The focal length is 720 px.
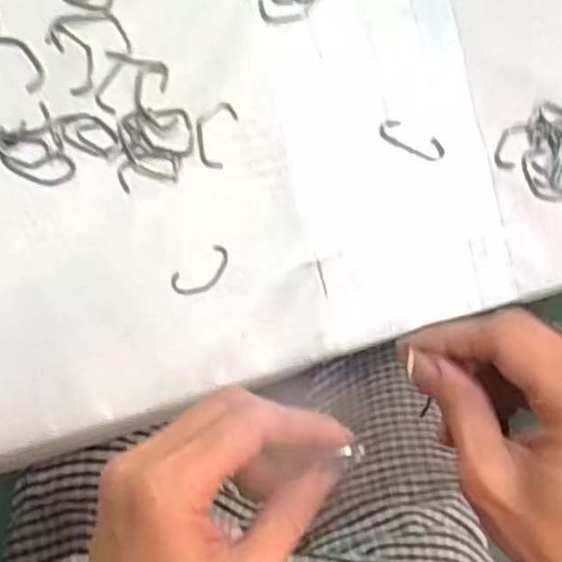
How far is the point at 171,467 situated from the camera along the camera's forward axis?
236 mm

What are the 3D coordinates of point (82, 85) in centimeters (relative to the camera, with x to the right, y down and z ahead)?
(-9.6, -9.4, 36.0)

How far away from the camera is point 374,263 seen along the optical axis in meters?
0.379

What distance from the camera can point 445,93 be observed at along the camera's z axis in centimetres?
39.0

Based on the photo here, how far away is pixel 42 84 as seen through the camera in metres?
0.357

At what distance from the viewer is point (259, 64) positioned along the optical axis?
375mm

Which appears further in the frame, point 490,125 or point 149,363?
point 490,125

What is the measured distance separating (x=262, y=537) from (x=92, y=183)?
0.194 meters

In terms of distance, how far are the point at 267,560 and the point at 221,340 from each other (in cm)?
13.3

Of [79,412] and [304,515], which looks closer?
[304,515]

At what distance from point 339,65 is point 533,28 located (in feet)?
0.358

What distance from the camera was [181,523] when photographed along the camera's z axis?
0.764 feet

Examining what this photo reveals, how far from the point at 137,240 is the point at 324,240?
9.4 cm

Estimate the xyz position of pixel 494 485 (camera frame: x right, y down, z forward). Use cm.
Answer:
(7.8, 7.5, 25.5)

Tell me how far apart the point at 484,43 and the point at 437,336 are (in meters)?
0.195

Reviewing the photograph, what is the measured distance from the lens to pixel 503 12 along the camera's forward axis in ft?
1.299

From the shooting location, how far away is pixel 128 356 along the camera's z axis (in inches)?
13.94

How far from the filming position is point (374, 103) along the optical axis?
38.5cm

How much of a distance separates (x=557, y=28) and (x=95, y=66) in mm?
244

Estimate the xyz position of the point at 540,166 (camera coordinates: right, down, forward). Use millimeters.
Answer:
(139, -60, 391)

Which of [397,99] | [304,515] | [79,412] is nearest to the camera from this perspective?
[304,515]

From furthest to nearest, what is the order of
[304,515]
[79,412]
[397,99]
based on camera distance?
1. [397,99]
2. [79,412]
3. [304,515]
